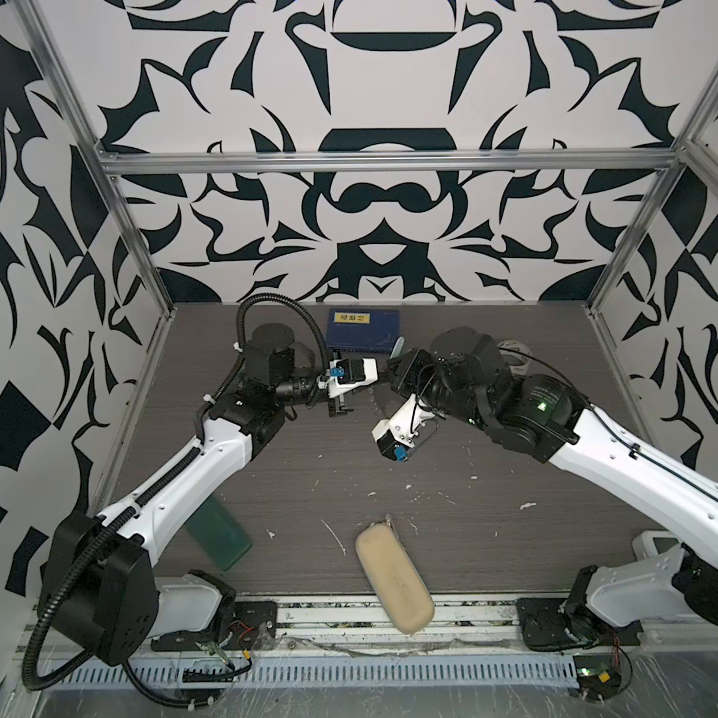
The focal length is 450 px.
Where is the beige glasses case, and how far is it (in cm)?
(394, 577), 76.6 cm
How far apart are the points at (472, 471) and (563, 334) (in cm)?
50.4
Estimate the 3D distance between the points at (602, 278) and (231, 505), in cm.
107.0
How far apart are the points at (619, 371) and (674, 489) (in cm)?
82.1
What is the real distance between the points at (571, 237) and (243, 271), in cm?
83.6
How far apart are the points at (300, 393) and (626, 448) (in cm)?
40.3
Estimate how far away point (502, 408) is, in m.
0.50
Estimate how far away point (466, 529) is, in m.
0.86
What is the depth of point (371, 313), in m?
1.20
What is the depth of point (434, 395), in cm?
56.8
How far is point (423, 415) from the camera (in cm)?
60.2
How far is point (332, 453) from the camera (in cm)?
95.6
